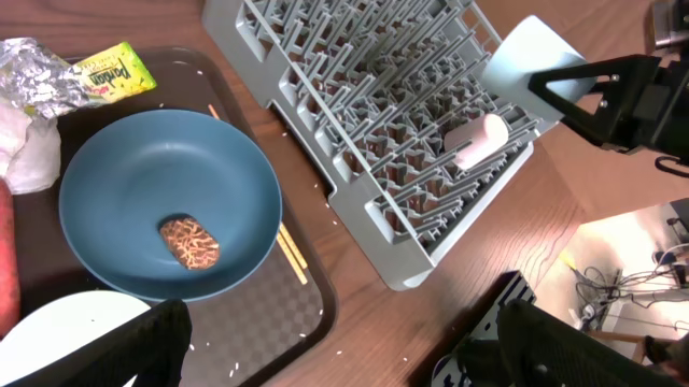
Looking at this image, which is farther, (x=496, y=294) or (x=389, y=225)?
(x=496, y=294)

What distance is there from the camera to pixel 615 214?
31.37 inches

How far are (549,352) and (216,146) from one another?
39.9 cm

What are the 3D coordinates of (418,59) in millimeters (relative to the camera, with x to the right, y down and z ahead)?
(124, -234, 607)

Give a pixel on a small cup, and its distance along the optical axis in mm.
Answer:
[477,142], 556 mm

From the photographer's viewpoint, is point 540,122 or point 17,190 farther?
point 540,122

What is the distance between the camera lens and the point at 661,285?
86.16 inches

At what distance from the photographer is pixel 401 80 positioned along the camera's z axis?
2.038ft

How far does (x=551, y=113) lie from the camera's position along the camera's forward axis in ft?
1.082

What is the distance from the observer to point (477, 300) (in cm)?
56.6

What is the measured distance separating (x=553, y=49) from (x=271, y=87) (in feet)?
1.043

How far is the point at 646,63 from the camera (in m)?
0.264

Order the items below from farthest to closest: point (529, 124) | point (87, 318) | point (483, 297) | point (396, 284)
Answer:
point (529, 124) > point (483, 297) > point (396, 284) > point (87, 318)

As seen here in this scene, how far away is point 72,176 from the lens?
31.2 cm

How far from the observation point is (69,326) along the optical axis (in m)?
0.285

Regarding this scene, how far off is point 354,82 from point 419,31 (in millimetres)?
205

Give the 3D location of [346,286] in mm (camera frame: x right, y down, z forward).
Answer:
(-1, 122, 461)

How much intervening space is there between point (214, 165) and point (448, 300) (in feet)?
1.282
